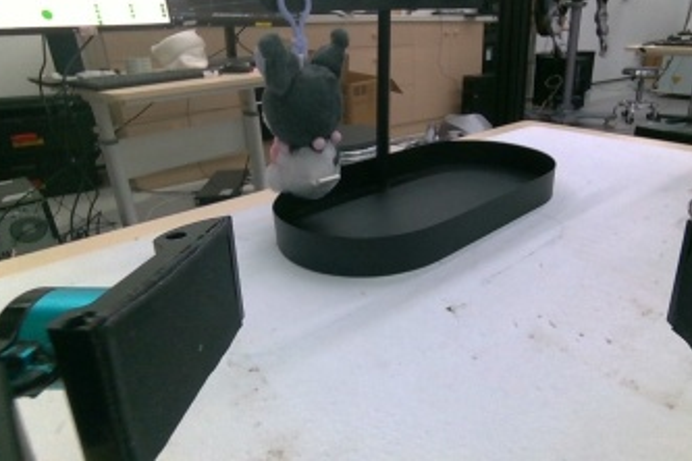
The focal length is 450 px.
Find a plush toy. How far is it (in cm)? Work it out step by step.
Location: (304, 86)
Endpoints: (262, 114), (341, 114)
Span in the image = 341 - 262 = 79 px
Real span ≈ 5.8 cm
Depth = focal length * real span / span in the image = 450 * 5.8 / 79 = 33.0 cm
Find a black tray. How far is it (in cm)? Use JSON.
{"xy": [420, 200], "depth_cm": 43.5}
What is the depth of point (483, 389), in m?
0.212
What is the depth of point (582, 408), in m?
0.201
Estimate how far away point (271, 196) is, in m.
0.504
